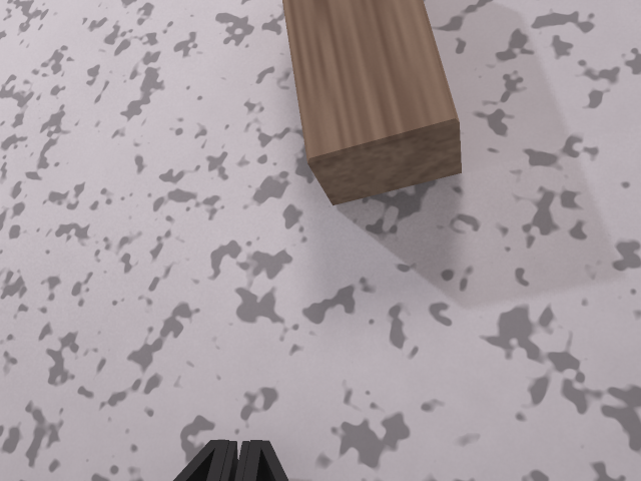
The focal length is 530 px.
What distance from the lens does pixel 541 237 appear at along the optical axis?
0.371 ft

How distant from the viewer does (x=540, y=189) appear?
117mm

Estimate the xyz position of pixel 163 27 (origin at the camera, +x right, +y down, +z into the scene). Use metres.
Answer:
(-0.050, -0.068, 0.167)

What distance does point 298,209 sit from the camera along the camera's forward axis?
0.431 feet

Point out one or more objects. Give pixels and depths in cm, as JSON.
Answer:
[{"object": "block", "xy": [371, 95], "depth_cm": 11.0}]

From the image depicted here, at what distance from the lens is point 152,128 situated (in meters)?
0.15

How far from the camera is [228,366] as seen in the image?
12.2 cm

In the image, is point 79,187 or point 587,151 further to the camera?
point 79,187

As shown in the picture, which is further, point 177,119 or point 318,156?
point 177,119

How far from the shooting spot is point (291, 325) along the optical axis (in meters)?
0.12

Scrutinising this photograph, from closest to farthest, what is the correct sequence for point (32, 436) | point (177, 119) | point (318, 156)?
point (318, 156) < point (32, 436) < point (177, 119)

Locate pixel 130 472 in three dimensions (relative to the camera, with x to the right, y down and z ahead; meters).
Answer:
(-0.043, 0.053, 0.119)

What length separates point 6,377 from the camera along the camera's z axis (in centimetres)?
13.7

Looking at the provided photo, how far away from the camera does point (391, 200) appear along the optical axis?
125 mm

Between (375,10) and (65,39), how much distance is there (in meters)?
0.12

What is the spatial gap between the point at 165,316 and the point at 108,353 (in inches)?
0.68

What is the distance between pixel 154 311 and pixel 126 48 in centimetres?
9.0
